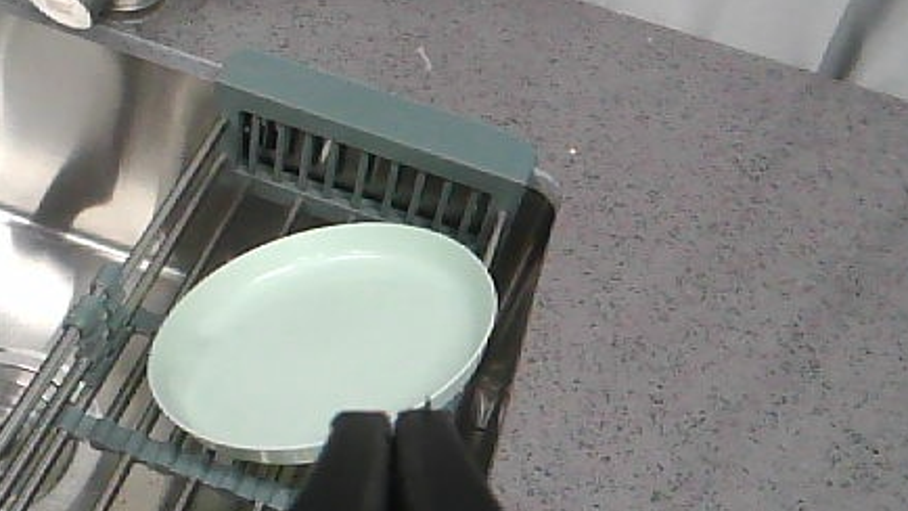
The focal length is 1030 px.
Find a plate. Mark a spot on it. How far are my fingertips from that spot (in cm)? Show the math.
Where the fingertips would meet: pixel (396, 485), depth: about 12.0 cm
Plate: pixel (321, 323), depth: about 56.7 cm
Ahead = object depth - fingertip depth = 56.7 - 12.0 = 44.7 cm
Right of the fingertips: about -4.1 cm
Down from the fingertips: about 2.3 cm
Distance = sqrt(ahead^2 + right^2 + down^2) = sqrt(44.7^2 + (-4.1)^2 + 2.3^2) = 44.9 cm
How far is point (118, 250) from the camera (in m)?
0.732
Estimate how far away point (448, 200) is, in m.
0.612
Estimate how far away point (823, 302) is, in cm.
55.9
